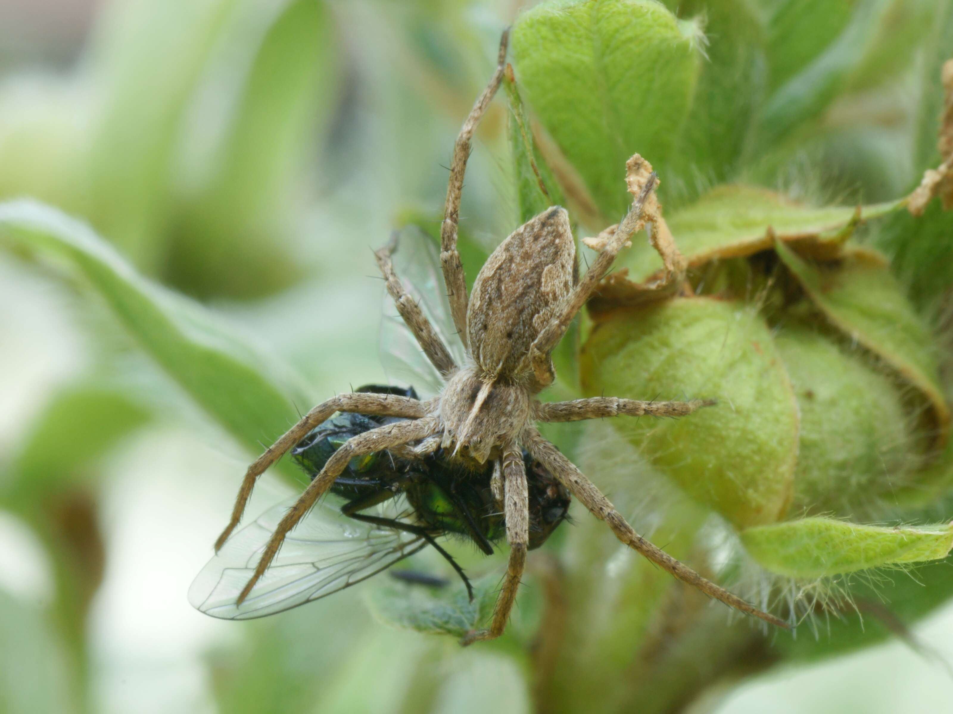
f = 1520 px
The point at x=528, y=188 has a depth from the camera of 5.4 cm.
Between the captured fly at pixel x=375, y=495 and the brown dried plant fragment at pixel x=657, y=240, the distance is 1.7 cm.
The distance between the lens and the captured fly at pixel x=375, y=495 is 6.2 cm.
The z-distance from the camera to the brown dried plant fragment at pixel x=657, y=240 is 5.4 cm.
